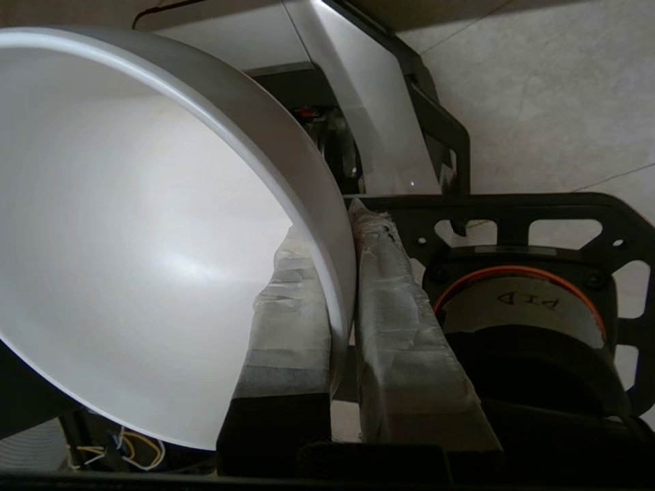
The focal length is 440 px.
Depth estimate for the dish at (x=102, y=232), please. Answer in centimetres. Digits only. 18.5
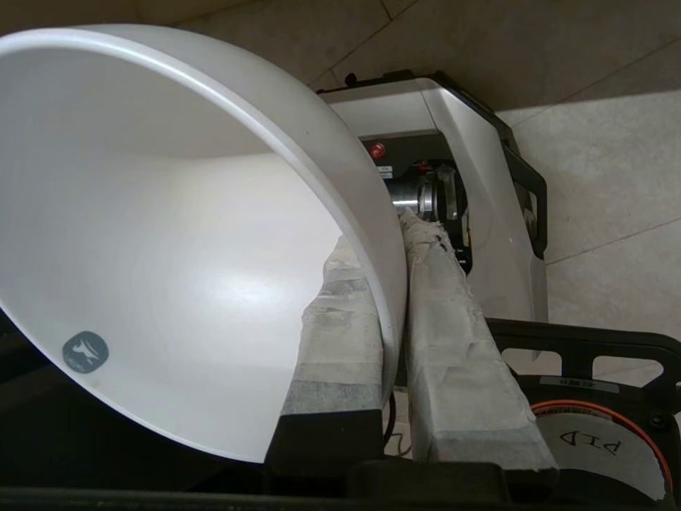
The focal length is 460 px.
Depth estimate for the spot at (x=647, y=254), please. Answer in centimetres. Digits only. 102.5
